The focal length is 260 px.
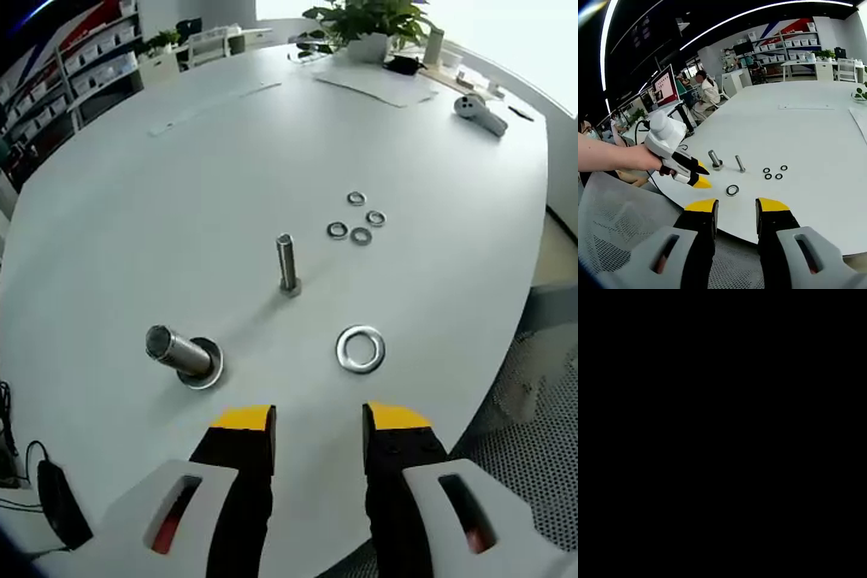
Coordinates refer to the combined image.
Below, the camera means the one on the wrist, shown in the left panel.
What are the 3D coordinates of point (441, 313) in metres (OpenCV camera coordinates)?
(0.128, 0.021, 0.186)

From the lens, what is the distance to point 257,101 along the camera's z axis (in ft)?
1.293

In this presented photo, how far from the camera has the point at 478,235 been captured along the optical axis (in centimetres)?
22.2

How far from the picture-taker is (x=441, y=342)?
0.575 ft

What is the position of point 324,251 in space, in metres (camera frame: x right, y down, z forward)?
(0.031, -0.033, 0.221)

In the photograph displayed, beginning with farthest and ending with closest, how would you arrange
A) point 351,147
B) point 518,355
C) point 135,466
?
point 351,147, point 518,355, point 135,466

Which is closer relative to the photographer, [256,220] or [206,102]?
[256,220]

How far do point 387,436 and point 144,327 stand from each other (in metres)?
0.205

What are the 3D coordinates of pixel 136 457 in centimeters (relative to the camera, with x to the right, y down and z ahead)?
(-12.9, 13.5, 14.6)

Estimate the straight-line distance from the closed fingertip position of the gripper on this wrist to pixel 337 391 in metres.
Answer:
0.054

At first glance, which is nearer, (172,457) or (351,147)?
(172,457)

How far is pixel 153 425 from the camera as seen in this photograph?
0.523 ft

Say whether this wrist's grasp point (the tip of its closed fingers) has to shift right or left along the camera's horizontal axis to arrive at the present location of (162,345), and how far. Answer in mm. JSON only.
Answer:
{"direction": "left", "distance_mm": 76}

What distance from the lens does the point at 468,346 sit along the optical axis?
17.0 cm

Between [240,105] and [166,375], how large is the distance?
0.471 m

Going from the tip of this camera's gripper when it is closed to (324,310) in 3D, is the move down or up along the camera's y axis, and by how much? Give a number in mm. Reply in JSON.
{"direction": "up", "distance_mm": 35}

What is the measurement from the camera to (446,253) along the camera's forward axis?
21.3 centimetres

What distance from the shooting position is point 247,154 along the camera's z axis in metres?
0.299

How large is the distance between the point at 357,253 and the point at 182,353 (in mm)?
163

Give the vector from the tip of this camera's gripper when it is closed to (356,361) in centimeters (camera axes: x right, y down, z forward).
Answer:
(3.9, 0.2, 5.2)

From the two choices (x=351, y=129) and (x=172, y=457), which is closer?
(x=172, y=457)

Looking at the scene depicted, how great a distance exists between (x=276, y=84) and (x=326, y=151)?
0.348 meters

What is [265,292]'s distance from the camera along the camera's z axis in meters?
0.206

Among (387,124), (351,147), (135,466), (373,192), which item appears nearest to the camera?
(135,466)

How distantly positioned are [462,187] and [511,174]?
0.173 meters

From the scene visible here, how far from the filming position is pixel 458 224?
0.754 ft

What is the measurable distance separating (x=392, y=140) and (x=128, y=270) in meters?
0.388
